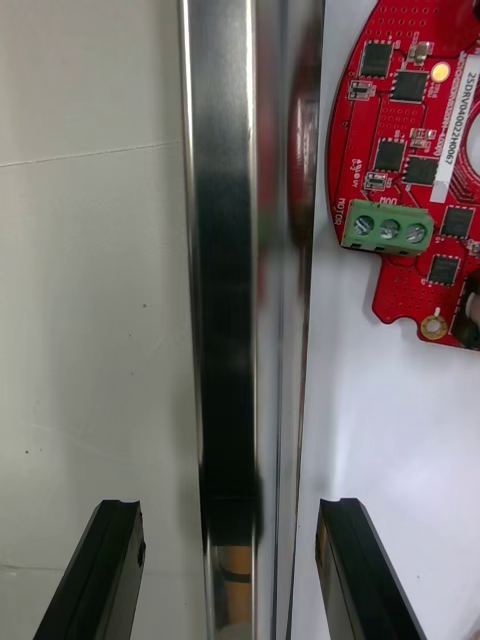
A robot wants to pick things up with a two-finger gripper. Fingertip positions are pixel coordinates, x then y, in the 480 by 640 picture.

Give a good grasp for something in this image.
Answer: [[361, 295], [382, 147]]

